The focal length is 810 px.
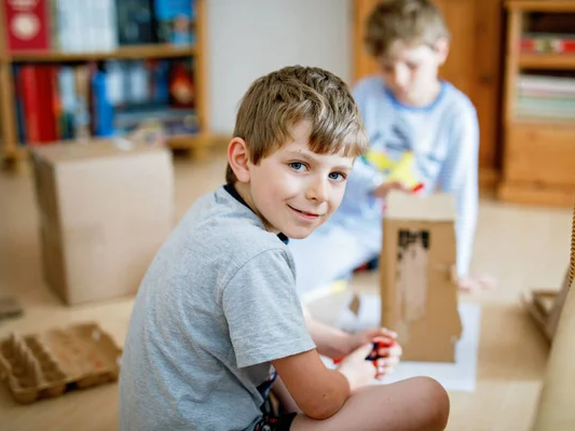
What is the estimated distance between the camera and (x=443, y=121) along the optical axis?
2046mm

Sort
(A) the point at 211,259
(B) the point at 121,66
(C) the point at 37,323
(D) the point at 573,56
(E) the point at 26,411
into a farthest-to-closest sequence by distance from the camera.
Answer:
(B) the point at 121,66, (D) the point at 573,56, (C) the point at 37,323, (E) the point at 26,411, (A) the point at 211,259

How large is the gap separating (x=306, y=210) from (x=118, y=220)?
0.99 meters

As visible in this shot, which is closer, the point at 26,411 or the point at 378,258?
the point at 26,411

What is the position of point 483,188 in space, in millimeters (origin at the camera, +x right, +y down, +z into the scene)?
(729, -102, 2978)

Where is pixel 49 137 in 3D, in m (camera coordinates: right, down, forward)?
(-0.92, -0.30, 3.12)

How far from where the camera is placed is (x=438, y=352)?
1.64 meters

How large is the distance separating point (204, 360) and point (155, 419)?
103 millimetres

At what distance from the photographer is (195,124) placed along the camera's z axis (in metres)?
3.36

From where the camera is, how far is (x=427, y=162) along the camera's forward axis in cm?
205

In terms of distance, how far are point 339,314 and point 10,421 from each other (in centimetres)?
78

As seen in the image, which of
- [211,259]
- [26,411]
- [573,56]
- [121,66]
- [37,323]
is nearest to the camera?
[211,259]

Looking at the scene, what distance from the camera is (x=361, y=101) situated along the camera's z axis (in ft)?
6.85

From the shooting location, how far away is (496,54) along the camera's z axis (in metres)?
2.96

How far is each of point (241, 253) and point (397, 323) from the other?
0.72m

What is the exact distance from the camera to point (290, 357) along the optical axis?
1.00m

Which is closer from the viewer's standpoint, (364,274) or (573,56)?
(364,274)

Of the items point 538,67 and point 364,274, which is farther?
point 538,67

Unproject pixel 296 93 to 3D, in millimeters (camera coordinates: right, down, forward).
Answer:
(11, -161, 1062)

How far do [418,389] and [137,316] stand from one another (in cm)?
41

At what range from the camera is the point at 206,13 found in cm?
344

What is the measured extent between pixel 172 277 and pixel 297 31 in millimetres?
2459

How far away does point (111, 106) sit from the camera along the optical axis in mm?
3188
